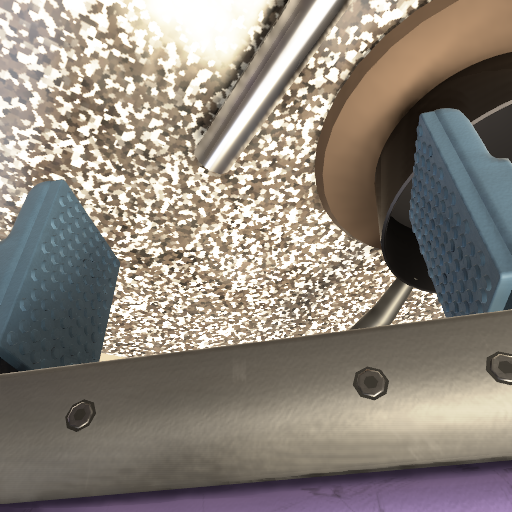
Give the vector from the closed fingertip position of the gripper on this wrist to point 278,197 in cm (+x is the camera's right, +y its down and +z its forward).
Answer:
(2.1, -3.0, 22.5)

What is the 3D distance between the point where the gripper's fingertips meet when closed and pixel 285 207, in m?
0.237

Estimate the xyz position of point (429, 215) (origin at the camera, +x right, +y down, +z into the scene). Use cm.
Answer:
(4.5, -1.1, 11.5)

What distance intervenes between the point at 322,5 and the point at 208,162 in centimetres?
11.4

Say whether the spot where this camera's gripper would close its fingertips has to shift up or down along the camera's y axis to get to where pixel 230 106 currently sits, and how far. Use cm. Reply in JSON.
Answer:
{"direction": "up", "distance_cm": 7.4}

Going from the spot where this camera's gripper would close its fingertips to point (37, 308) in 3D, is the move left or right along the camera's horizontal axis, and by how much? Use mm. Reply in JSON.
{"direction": "left", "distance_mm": 48}

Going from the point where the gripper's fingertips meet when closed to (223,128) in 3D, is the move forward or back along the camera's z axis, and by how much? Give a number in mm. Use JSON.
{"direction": "forward", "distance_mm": 145}

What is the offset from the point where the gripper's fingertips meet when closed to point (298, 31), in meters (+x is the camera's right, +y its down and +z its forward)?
(0.025, -0.102, 0.104)

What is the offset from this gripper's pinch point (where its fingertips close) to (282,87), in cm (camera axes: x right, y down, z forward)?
(1.8, -8.1, 12.7)

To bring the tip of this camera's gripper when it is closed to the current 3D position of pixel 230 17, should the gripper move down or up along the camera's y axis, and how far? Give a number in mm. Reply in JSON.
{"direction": "up", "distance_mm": 118}

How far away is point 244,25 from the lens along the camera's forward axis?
0.255 metres

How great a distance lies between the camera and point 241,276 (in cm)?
42.6

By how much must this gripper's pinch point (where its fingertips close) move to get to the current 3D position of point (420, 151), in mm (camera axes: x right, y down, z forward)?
(45, -10, -16)

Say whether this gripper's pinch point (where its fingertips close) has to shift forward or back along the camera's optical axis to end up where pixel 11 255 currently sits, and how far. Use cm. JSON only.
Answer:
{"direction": "back", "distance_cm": 2.7}

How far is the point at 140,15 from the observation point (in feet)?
0.804

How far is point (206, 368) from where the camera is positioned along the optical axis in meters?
0.068

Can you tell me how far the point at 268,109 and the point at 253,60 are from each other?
1.13 inches

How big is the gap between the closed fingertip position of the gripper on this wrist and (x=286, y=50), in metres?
0.148

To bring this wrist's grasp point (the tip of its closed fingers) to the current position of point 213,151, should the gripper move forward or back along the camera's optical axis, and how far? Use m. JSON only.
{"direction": "forward", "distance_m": 0.156}

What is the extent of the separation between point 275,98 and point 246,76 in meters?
0.021
